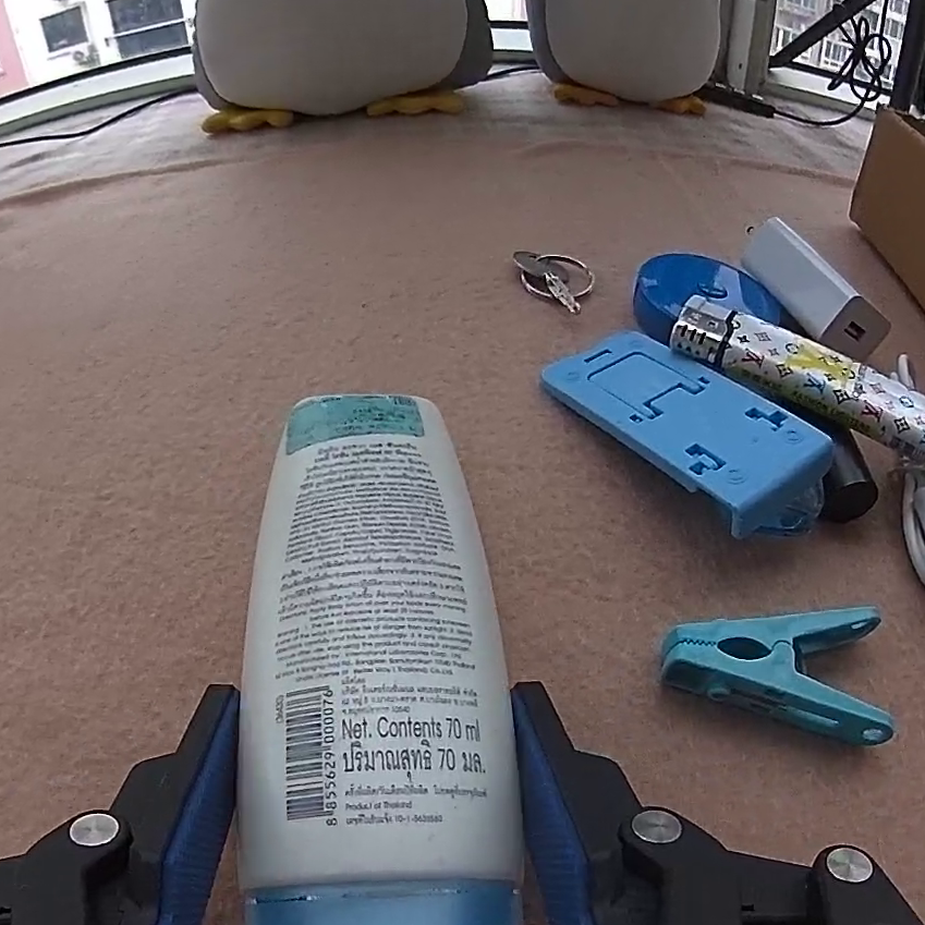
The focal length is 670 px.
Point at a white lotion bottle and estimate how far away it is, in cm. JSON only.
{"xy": [368, 621], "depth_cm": 10.7}
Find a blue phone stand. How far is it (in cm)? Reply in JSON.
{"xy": [690, 430], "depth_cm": 14.1}
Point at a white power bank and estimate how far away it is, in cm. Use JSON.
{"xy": [820, 294], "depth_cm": 16.2}
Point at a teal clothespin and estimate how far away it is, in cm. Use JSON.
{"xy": [771, 676], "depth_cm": 10.9}
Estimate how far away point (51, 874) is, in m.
0.066
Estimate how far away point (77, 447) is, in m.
0.178
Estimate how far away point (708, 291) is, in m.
0.181
